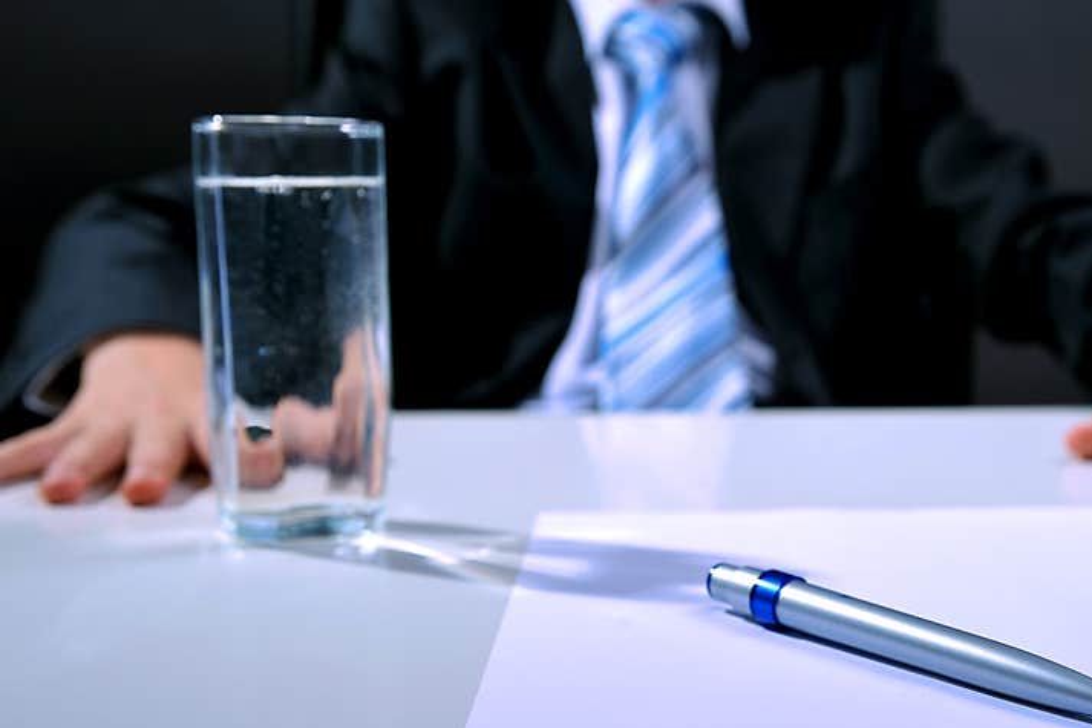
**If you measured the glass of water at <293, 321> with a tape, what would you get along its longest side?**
Approximately 13.6 centimeters

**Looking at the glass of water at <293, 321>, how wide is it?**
Approximately 6.0 centimeters

